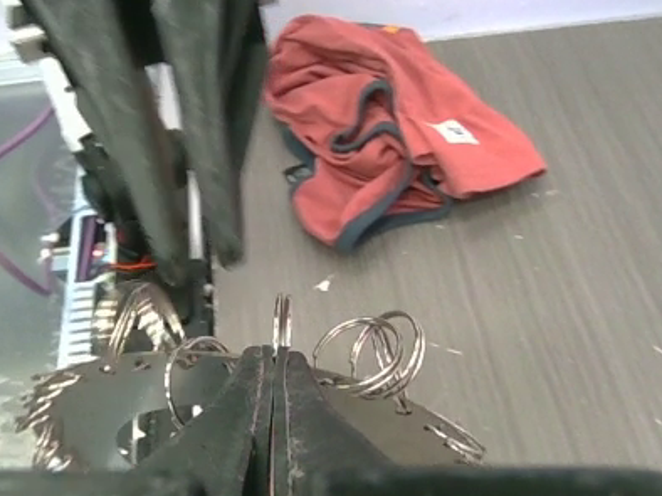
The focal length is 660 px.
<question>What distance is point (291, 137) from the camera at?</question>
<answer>27.3 inches, roughly.</answer>
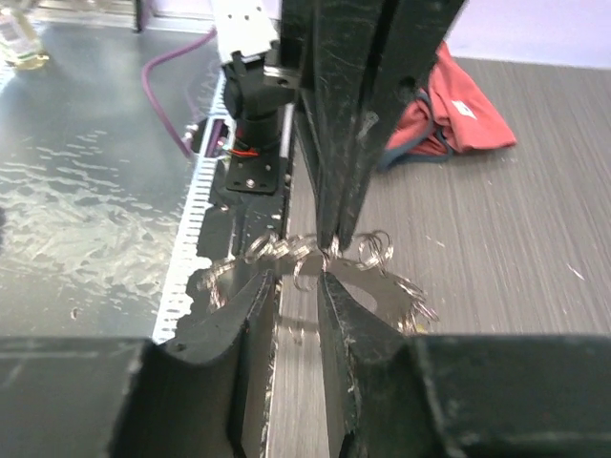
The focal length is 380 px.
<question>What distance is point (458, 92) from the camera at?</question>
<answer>21.8 inches, roughly.</answer>
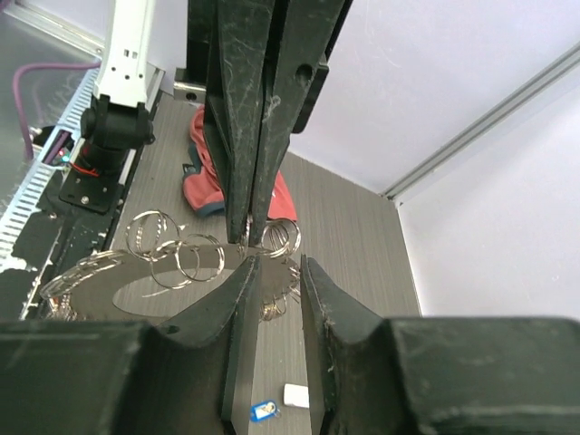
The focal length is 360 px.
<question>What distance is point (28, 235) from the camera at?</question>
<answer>18.7 inches, roughly.</answer>
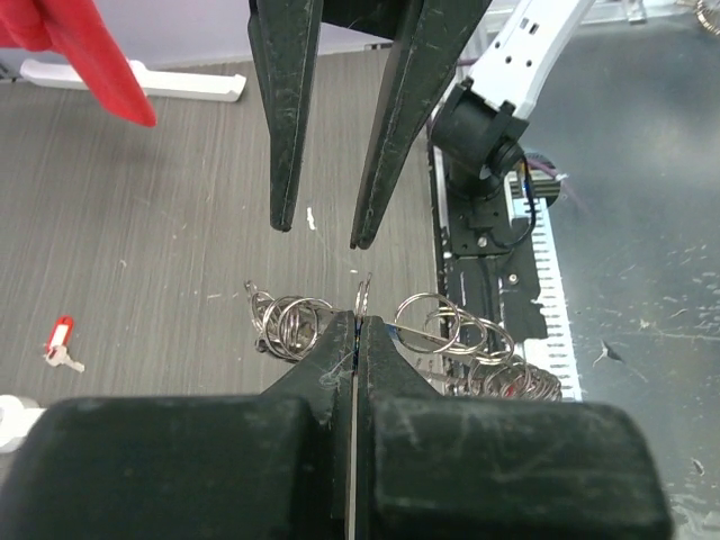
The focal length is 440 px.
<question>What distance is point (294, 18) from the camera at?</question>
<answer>4.0 inches, roughly.</answer>
